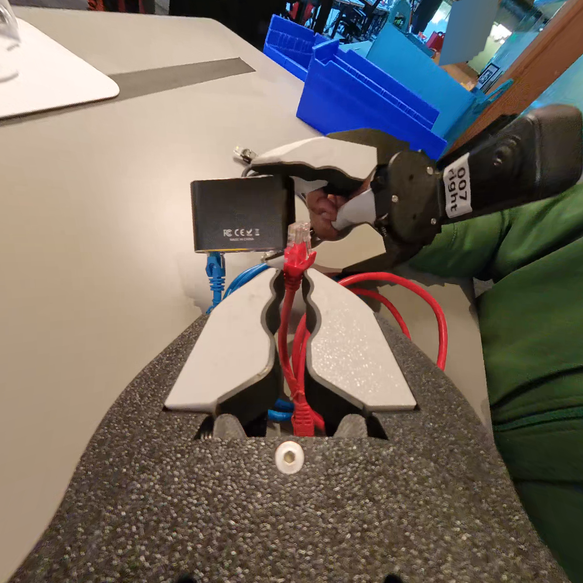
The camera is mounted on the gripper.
closest to lens, the spot at pixel <420, 282> or the spot at pixel <77, 293> - the spot at pixel <77, 293>
the spot at pixel <82, 59> camera range - 31.4 centimetres
the spot at pixel <420, 282> ↔ the spot at pixel <253, 307> distance - 32.8 centimetres
front-most of the spot at pixel <2, 558>, the spot at pixel <358, 56> - the spot at pixel <2, 558>
Distance (the spot at pixel <358, 56>, the spot at pixel <77, 293>) - 68.9 centimetres
